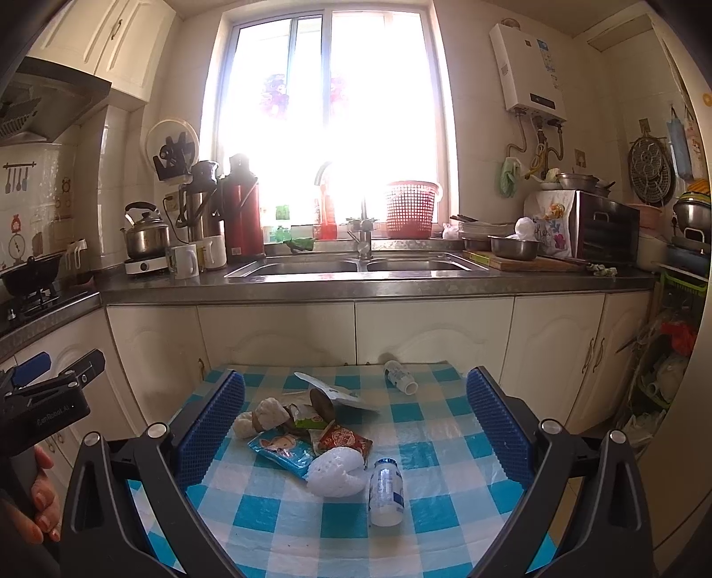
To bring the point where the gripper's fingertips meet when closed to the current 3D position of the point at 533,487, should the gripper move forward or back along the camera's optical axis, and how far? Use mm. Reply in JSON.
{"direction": "back", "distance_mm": 85}

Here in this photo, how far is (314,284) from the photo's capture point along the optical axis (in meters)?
0.579

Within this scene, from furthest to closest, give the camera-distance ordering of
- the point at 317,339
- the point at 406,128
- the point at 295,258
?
the point at 406,128
the point at 295,258
the point at 317,339

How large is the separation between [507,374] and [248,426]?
2.182 ft

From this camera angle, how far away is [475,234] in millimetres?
914

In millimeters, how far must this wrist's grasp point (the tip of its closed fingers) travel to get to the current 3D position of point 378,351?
527

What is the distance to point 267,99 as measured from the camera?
3.416 feet

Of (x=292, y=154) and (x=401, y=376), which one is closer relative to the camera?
(x=401, y=376)

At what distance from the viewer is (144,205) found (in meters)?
0.763

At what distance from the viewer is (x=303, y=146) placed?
110.5 cm

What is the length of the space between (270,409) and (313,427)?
0.240ft

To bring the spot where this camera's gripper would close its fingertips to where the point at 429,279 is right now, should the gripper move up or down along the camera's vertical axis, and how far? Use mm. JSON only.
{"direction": "up", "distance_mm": 70}

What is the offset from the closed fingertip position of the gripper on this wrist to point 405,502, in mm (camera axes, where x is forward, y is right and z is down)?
(146, 60, 231)

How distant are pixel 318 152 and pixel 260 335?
88.6 centimetres

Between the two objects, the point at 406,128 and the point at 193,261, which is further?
the point at 406,128

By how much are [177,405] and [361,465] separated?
719 millimetres

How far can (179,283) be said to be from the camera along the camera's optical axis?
0.611m

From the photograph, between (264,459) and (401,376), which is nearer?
(264,459)

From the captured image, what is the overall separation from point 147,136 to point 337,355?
4.097 ft

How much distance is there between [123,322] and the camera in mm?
625

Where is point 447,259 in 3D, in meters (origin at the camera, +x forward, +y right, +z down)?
(0.945, 0.322, -0.127)

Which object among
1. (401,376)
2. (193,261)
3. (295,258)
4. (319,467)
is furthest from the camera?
(295,258)

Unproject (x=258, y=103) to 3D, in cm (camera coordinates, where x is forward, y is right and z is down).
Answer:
(104.6, -49.2, -94.3)

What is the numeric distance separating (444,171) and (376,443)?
115.5 centimetres

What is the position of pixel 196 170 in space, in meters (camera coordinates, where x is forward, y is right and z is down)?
(0.855, -0.630, -0.486)

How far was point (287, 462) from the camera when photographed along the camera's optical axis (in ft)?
1.094

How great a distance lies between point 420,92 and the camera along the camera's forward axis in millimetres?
1040
